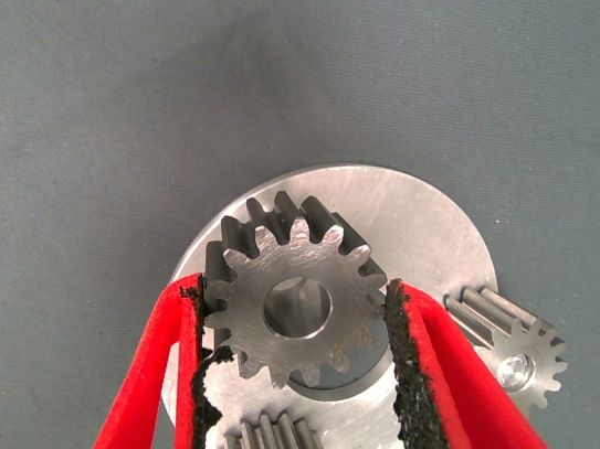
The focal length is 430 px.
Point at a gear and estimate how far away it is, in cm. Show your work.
Location: (296, 305)
Opposite edges: (206, 291), (380, 287)
Size in pixels = √((380 − 206)² + (291 − 287)²) = 174 px
Physical size ≈ 3.9 cm
Distance = focal length × physical size ÷ size in pixels = 430 × 3.9 ÷ 174 = 9.6 cm
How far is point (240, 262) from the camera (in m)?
0.092
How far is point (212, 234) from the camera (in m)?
0.152
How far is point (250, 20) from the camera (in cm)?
14.4
